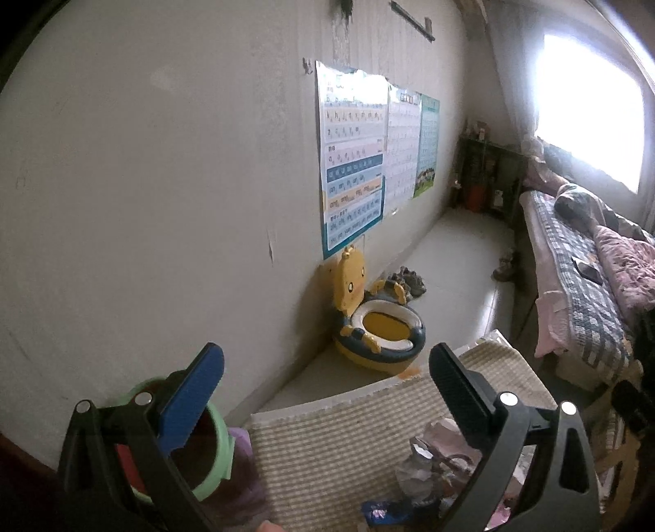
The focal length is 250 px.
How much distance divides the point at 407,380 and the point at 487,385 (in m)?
0.366

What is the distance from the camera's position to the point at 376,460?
0.963 ft

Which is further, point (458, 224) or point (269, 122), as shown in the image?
point (458, 224)

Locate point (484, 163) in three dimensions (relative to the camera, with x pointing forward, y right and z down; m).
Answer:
(1.933, 1.540, -1.106)

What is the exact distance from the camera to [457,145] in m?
1.821

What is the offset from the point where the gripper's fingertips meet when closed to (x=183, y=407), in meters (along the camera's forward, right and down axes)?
(-0.058, -0.053, 0.014)

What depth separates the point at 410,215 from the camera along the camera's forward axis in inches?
52.04

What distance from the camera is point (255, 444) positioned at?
12.37 inches

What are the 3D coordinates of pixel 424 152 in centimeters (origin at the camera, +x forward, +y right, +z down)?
(119.0, 53.0, -68.2)

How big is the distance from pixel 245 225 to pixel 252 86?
295 millimetres

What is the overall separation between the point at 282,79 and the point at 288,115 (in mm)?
88

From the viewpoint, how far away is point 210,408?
0.331m

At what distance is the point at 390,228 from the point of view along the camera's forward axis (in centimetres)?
114.7

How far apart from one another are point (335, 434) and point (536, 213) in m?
1.636

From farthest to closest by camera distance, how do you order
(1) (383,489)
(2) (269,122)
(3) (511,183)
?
(3) (511,183), (2) (269,122), (1) (383,489)

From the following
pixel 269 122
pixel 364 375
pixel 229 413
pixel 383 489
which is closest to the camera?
pixel 383 489

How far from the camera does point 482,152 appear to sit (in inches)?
74.33

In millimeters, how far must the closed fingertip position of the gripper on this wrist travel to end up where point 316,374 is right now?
834

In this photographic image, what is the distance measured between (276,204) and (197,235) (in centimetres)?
20.4

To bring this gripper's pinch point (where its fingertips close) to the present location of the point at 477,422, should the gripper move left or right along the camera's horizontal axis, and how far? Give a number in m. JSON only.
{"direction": "right", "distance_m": 0.050}

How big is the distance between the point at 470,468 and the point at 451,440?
0.184 ft

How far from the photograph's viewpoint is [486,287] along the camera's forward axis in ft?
4.098

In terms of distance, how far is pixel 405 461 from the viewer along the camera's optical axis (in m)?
0.258

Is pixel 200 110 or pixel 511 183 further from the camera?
pixel 511 183

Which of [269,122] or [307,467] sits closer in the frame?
[307,467]

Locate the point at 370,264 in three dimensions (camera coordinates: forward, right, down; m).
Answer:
(1.106, 0.189, -0.052)

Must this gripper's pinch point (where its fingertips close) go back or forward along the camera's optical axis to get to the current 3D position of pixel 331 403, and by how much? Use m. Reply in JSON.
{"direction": "forward", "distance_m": 0.246}
